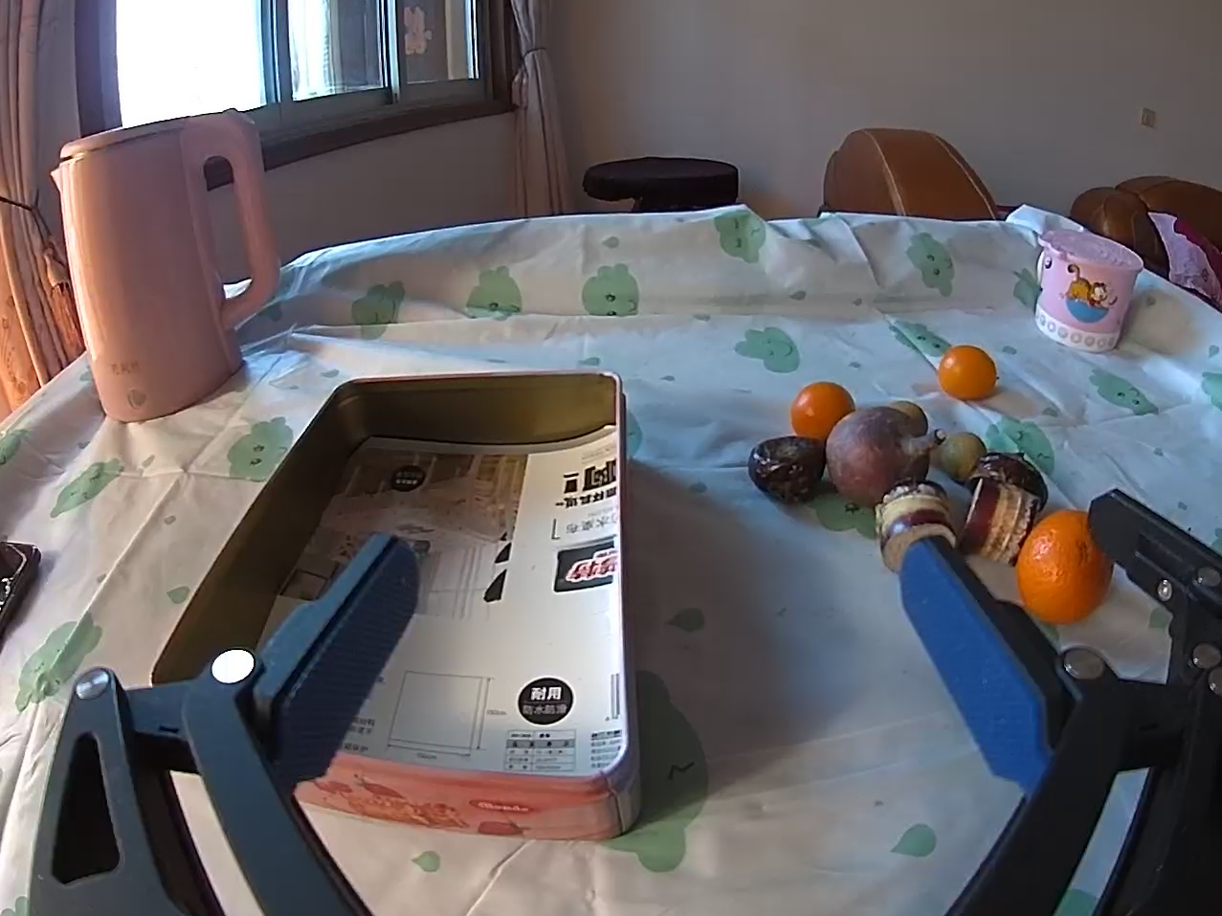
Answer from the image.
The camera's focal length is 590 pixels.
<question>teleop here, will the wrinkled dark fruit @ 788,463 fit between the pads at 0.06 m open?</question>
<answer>Yes</answer>
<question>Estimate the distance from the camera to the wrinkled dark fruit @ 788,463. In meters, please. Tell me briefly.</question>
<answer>Roughly 0.254 m.</answer>
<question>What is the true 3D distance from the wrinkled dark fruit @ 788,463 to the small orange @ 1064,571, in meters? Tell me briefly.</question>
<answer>Looks like 0.130 m.</answer>
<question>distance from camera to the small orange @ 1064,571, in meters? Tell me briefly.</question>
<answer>It's 0.168 m away.</answer>
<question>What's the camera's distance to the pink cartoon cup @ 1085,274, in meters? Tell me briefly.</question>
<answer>Its depth is about 0.377 m.</answer>
